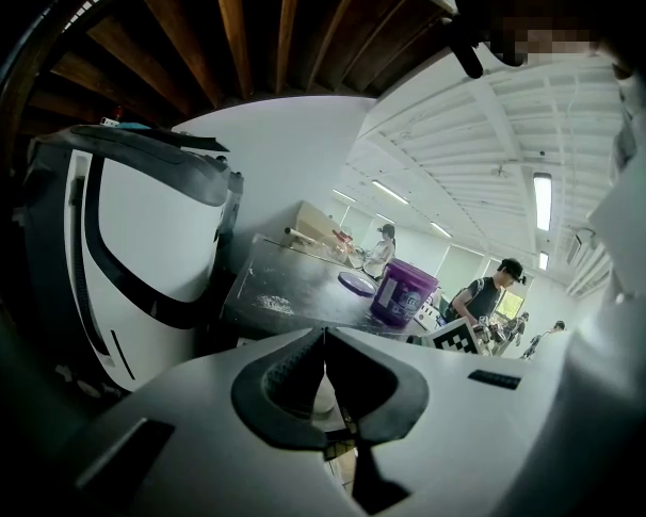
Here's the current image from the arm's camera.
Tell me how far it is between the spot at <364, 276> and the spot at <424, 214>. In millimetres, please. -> Around 5075 millimetres.
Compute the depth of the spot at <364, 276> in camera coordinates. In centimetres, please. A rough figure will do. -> Around 80 centimetres.
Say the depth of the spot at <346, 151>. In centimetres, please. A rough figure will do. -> Around 150 centimetres.
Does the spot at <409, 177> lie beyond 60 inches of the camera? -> Yes.
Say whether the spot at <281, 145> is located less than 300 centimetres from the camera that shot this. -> Yes.
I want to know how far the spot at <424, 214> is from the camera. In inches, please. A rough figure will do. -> Around 180 inches.
